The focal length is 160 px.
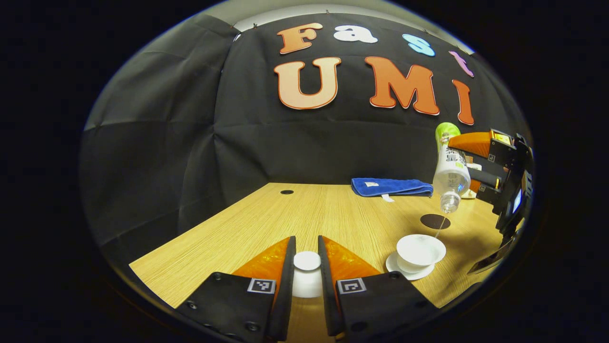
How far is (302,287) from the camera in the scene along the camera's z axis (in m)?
0.078

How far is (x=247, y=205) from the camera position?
51.0 cm

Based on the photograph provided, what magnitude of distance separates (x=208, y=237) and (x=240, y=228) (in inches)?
3.63

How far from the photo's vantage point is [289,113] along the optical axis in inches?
25.70

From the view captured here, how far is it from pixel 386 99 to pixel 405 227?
595 mm

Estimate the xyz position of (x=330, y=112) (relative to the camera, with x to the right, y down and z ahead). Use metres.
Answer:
(0.114, -0.318, 0.618)

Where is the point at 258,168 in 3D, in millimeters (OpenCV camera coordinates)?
(-241, -38, 762)

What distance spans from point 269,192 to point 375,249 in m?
0.514

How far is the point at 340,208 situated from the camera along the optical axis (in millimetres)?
491

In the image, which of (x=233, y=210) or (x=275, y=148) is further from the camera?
(x=275, y=148)

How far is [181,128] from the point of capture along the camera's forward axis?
1.423 ft

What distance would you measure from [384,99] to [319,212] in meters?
0.607

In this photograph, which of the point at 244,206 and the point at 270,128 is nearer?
the point at 244,206

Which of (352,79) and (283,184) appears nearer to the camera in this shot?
(352,79)

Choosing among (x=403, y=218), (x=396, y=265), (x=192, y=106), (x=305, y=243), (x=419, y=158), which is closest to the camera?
(x=396, y=265)

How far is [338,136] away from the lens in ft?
2.131

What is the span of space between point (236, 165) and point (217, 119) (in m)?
0.292

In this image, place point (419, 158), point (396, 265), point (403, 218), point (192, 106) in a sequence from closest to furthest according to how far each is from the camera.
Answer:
1. point (396, 265)
2. point (403, 218)
3. point (192, 106)
4. point (419, 158)

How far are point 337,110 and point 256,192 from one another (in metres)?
0.556

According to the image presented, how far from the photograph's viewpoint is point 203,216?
0.580 meters

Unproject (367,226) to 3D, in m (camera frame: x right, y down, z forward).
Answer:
(0.166, 0.155, 0.362)

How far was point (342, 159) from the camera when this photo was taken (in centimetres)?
68.7

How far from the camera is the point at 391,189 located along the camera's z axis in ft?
1.888
